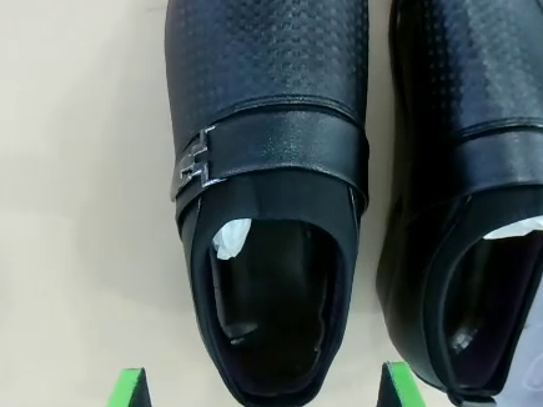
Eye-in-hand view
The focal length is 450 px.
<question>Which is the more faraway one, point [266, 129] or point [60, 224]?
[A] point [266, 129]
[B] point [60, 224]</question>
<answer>B</answer>
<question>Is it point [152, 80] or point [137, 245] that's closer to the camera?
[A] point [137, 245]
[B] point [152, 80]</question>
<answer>B</answer>
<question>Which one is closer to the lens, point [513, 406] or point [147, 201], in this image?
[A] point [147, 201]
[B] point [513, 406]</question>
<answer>A</answer>
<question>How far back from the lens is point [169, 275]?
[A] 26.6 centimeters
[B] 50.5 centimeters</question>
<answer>A</answer>
